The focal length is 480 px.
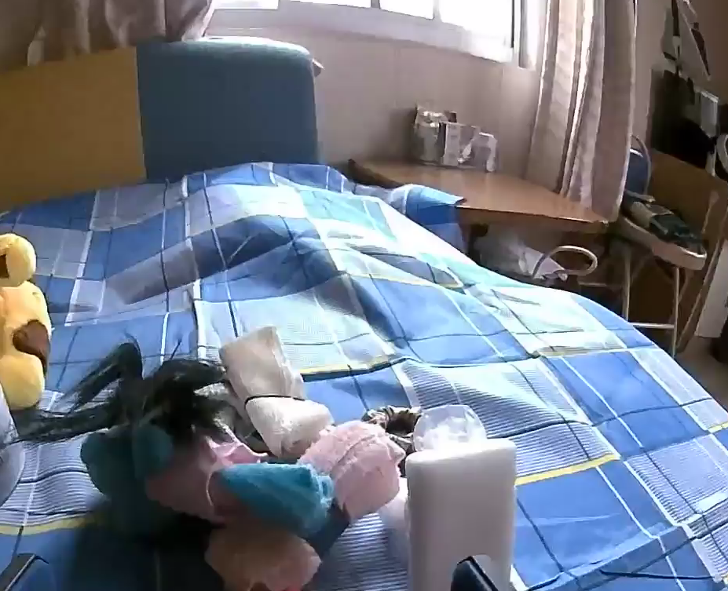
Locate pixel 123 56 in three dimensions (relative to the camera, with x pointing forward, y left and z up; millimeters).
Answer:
(848, 456, 542)

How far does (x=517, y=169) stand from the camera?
1.597 meters

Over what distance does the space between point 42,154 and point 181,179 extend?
0.305 meters

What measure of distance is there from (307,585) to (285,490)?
72mm

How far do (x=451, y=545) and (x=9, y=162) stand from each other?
1019 mm

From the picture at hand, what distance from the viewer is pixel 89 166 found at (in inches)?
33.07

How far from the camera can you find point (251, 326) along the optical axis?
0.483 m

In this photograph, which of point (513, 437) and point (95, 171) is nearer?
point (513, 437)

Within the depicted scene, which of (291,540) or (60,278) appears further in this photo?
(60,278)

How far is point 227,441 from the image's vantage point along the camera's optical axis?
229 millimetres

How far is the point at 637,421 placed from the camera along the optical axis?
1.397ft

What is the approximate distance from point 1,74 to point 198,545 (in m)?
1.043

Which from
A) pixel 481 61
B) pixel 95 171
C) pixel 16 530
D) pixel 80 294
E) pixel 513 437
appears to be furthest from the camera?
pixel 481 61

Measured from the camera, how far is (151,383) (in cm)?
22.5

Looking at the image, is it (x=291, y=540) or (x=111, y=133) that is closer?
(x=291, y=540)

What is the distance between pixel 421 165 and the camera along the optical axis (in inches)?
54.34

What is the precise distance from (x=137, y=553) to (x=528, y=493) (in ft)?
0.905

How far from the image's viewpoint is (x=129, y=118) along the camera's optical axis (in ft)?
2.823

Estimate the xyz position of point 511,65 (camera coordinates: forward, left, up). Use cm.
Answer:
(150.0, -54.3, 81.6)

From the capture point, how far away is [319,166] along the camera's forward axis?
1.031 metres

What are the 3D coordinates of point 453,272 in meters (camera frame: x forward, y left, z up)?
(0.661, -0.124, 0.034)

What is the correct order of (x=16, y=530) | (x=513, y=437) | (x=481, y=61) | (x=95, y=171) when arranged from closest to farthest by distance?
1. (x=16, y=530)
2. (x=513, y=437)
3. (x=95, y=171)
4. (x=481, y=61)

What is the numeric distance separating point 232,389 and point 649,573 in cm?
32.8
